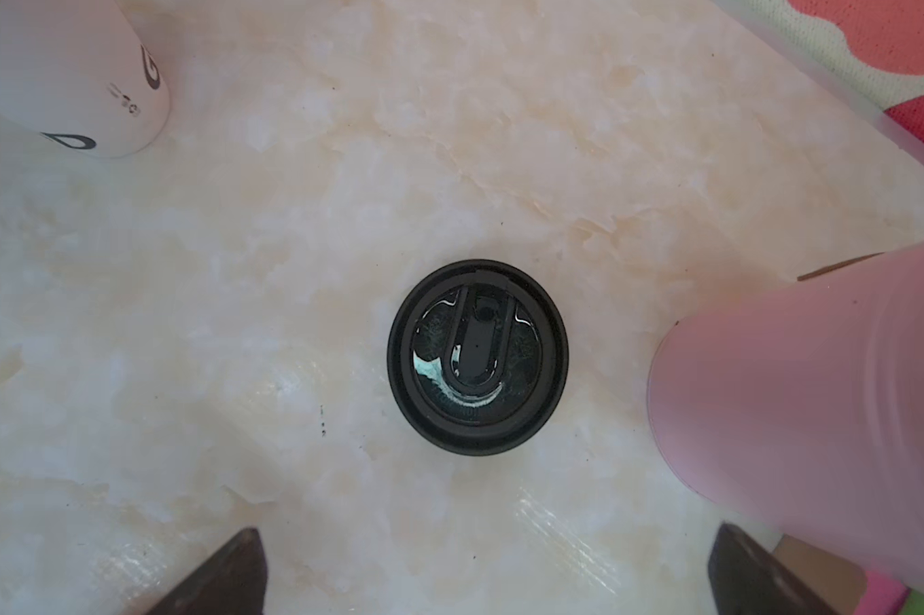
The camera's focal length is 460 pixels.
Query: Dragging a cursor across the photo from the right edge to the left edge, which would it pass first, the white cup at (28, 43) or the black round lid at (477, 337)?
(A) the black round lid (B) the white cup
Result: (A) the black round lid
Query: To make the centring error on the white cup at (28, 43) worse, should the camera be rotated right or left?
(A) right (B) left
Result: (A) right
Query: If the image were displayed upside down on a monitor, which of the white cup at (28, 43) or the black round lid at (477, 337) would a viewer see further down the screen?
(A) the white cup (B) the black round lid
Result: (A) the white cup
